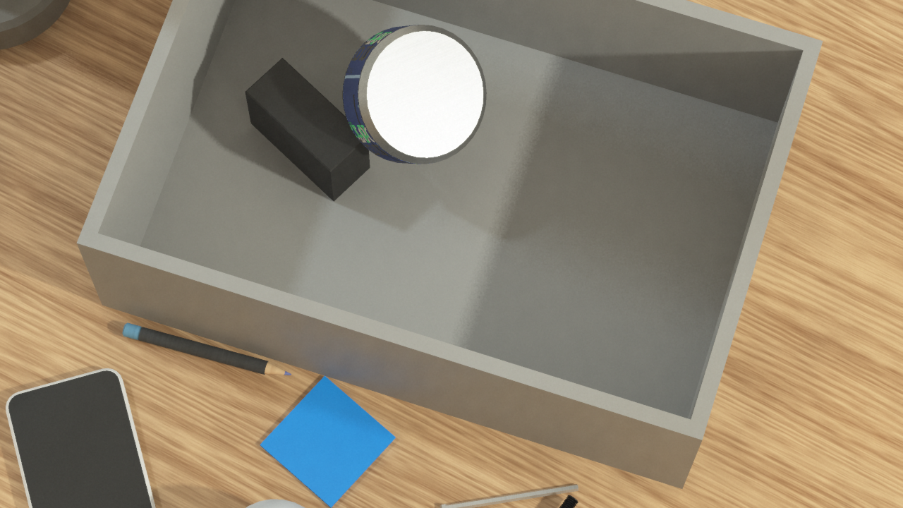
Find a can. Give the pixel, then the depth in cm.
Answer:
(414, 94), 152.5 cm

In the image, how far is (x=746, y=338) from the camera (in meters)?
1.572

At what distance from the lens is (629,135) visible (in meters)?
1.612

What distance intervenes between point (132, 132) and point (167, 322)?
0.456ft

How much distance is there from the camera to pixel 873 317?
157.7cm

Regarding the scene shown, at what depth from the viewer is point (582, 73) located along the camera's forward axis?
5.335ft

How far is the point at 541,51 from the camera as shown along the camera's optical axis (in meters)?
1.631

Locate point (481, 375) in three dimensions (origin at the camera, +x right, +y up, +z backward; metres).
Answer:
(0.017, -0.070, -1.449)

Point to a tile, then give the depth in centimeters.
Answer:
(327, 442), 154.6 centimeters

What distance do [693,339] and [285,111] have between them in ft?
0.956

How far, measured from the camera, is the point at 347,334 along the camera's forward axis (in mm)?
1459

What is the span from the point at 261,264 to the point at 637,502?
0.279 meters

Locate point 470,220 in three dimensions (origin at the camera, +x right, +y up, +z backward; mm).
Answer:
(12, 21, -1593)

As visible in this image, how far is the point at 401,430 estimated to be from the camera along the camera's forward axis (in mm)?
1551

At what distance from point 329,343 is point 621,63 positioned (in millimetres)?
279

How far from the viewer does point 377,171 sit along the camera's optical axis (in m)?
1.603
